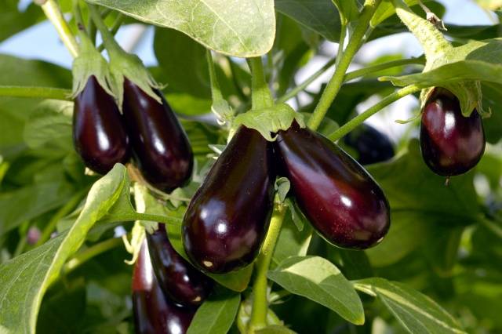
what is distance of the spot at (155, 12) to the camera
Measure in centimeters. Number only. 101.3
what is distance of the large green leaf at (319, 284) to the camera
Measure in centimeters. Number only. 109.9
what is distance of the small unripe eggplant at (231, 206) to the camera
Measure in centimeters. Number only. 100.0
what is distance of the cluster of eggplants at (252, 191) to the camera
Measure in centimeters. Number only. 101.1
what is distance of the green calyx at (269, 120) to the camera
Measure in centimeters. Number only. 106.0
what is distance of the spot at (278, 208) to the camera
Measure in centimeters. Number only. 106.8
